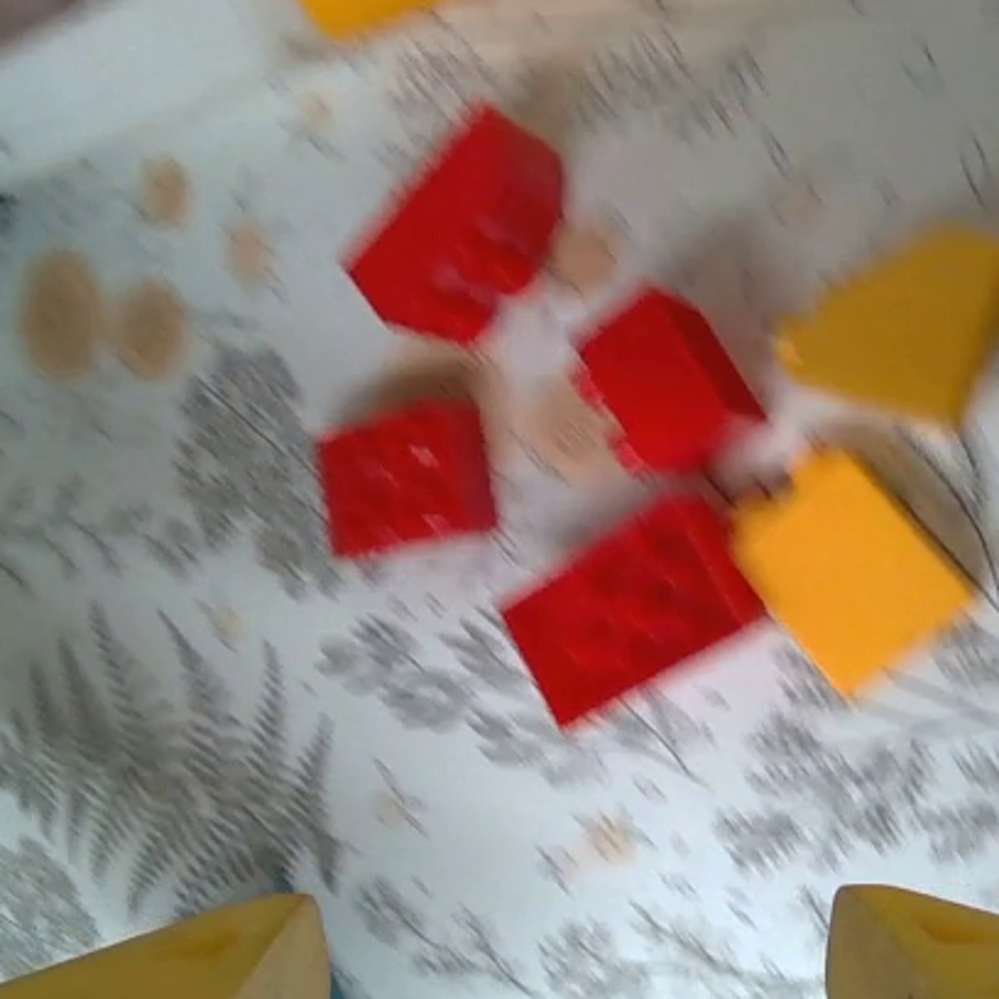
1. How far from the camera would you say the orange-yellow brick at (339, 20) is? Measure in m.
Approximately 0.206 meters
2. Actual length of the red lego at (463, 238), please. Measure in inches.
Approximately 2.1 inches
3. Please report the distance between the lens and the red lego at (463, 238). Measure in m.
Approximately 0.198 meters
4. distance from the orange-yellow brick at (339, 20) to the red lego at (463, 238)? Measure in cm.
Approximately 5.8 centimeters
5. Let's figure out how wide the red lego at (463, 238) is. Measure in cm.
Approximately 3.2 centimeters
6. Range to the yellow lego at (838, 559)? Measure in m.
Approximately 0.183 meters
